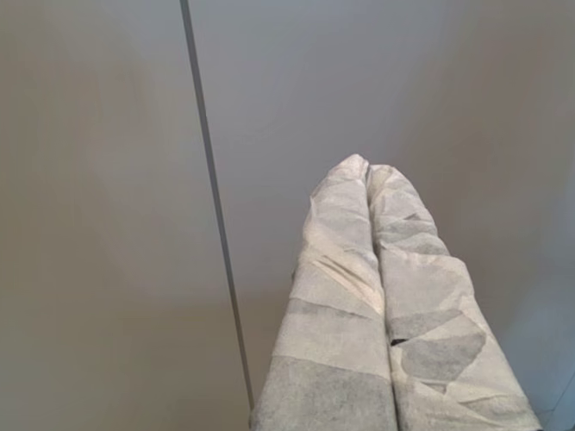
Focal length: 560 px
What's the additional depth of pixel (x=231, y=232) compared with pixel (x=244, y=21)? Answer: Taking pixel (x=244, y=21) as the reference, pixel (x=231, y=232) is farther away by 117 mm.
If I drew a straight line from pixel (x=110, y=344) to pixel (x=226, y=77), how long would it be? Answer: Straight-line distance, pixel (x=110, y=344) to pixel (x=226, y=77): 293 mm.
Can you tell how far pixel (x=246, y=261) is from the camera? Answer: The z-distance from the camera to pixel (x=246, y=261) is 490 mm.
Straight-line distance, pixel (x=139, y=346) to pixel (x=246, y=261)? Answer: Going straight from pixel (x=139, y=346) to pixel (x=246, y=261) covers 144 mm.
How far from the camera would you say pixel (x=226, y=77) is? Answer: The distance from the camera to pixel (x=226, y=77) is 370 mm.
